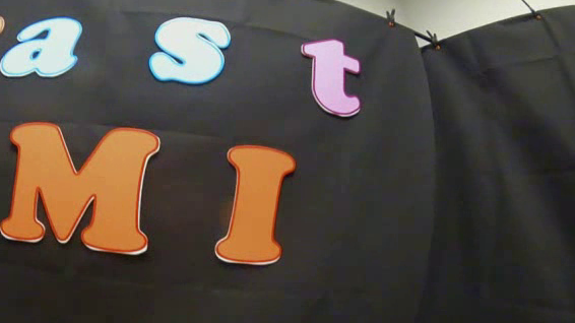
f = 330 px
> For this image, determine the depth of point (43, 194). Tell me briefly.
It's about 56.2 cm away.
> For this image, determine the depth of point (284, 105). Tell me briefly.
It's about 82.9 cm away.
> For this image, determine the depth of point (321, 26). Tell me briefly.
It's about 94.5 cm away.
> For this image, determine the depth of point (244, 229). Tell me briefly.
It's about 72.5 cm away.
